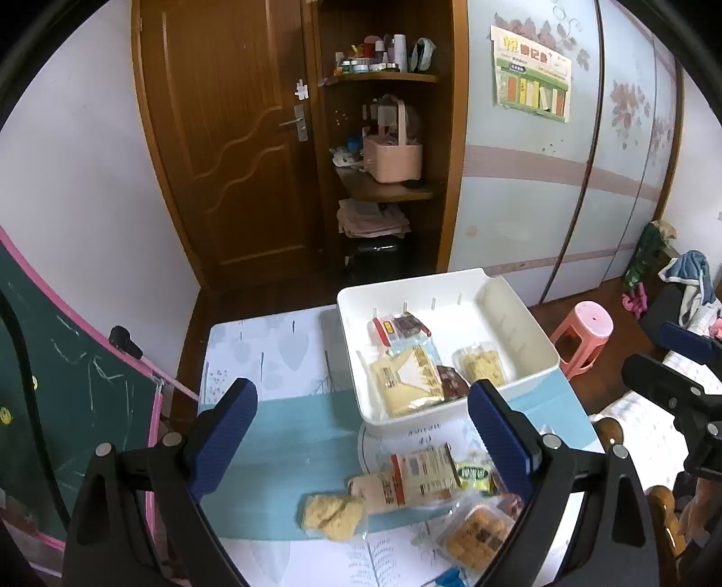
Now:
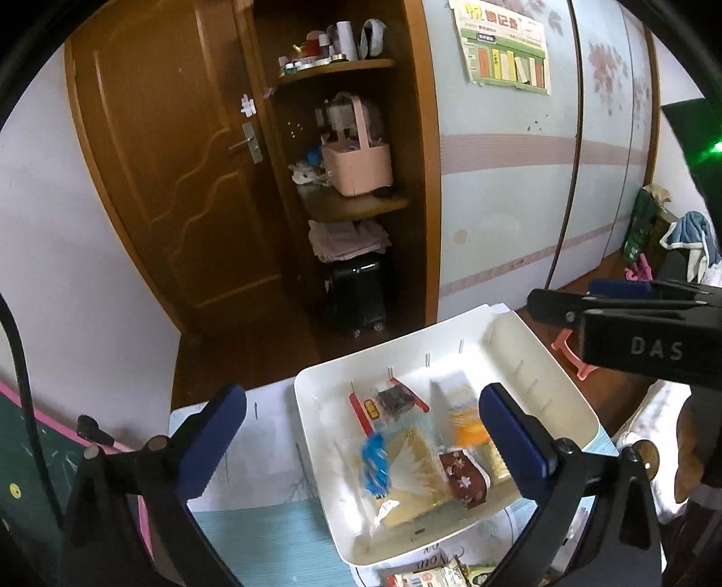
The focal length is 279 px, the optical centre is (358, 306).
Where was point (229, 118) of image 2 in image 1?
[283, 98]
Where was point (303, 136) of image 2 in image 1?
[346, 125]
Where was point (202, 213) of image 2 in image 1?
[244, 178]
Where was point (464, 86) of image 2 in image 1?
[492, 106]
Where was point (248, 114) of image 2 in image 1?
[301, 97]
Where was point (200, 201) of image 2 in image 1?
[244, 166]
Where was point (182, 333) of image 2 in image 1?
[201, 287]
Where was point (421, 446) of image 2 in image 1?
[424, 357]
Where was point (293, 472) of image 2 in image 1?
[320, 372]
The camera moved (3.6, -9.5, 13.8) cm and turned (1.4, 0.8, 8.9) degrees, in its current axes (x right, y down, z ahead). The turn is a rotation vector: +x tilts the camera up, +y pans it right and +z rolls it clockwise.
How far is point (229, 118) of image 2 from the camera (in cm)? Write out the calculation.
Match in image 1: (283, 98)
Lens distortion: too large to triangulate
Depth by eye ≈ 88.2 cm
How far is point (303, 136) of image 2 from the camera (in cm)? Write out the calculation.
Match in image 1: (346, 125)
Lens distortion: too large to triangulate
Depth by eye ≈ 102.9 cm
